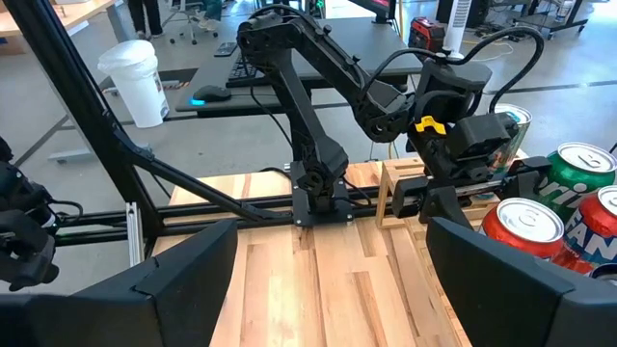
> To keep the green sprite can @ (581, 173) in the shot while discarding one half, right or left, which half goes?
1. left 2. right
1.
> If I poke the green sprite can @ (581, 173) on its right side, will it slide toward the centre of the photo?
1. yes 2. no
1.
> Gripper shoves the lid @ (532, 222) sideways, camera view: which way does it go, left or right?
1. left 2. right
2.
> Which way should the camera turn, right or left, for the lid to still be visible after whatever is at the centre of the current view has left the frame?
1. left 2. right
2.
